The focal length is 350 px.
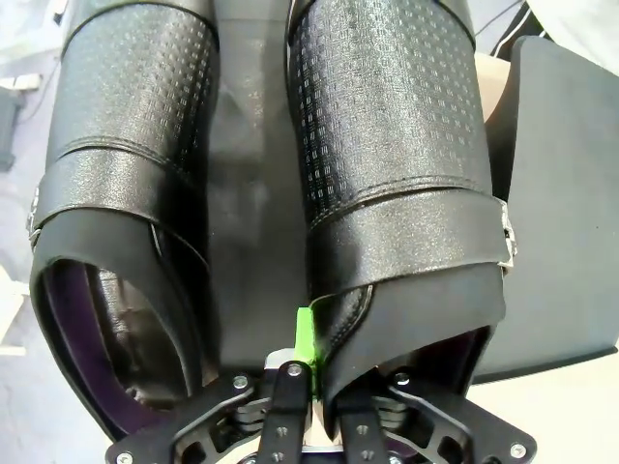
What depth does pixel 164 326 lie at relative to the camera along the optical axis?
0.107 meters

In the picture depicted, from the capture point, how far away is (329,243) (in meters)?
0.098

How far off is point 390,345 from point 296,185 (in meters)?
0.119

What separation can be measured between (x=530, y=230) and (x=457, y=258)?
164 millimetres

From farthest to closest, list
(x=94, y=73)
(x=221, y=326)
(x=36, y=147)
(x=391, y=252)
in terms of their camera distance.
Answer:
1. (x=36, y=147)
2. (x=221, y=326)
3. (x=94, y=73)
4. (x=391, y=252)

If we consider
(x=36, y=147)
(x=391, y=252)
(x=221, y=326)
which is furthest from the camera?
(x=36, y=147)

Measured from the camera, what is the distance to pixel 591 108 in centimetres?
18.0

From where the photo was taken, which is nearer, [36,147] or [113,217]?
[113,217]

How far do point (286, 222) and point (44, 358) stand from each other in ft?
4.888

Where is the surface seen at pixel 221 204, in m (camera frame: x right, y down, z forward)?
(-0.048, -0.017, 0.186)

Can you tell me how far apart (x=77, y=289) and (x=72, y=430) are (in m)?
1.573

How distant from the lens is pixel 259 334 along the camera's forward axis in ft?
0.689

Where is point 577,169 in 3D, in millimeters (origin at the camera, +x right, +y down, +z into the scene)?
(192, -47, 193)

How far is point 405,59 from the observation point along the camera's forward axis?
95 millimetres

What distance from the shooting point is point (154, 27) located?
0.116 meters

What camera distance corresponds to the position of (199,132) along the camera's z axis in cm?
13.4

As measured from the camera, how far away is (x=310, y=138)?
0.353 ft

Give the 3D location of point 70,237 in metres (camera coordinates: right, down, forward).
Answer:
(-0.070, 0.000, 0.086)

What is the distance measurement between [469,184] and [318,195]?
4.5 centimetres

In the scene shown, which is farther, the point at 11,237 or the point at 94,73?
the point at 11,237

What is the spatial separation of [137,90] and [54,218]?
0.180ft

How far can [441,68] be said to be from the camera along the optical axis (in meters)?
0.098

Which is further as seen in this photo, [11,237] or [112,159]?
[11,237]
